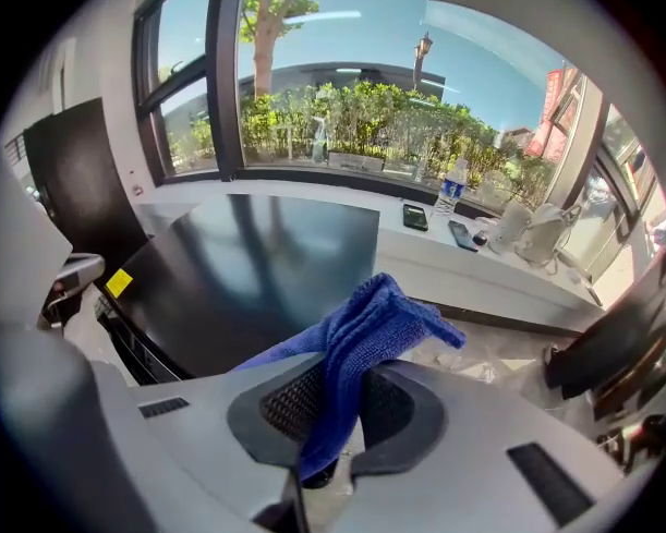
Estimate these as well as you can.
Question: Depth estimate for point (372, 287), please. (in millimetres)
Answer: 105 mm

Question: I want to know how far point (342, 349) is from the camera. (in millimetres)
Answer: 87 mm

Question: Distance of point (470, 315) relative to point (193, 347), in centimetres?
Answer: 96.1 cm

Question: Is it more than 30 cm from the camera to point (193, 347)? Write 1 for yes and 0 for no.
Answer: 0

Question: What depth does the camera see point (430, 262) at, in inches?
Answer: 19.4 in

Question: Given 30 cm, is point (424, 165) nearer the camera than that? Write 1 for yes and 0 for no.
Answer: 0

